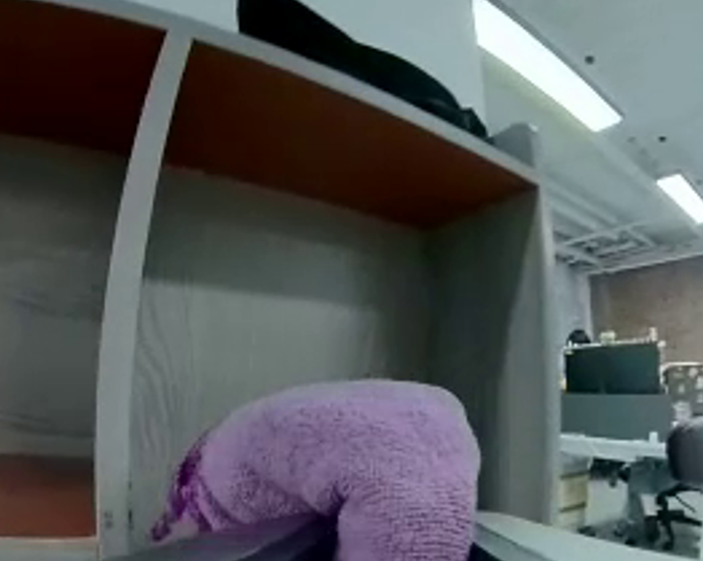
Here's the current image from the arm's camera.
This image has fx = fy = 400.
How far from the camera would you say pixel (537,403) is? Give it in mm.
About 256 millimeters.
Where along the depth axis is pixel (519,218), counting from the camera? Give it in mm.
About 298 millimeters.
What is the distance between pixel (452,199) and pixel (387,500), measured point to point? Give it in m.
About 0.281 meters.
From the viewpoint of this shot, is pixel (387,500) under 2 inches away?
No.
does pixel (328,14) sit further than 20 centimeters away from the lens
Yes.
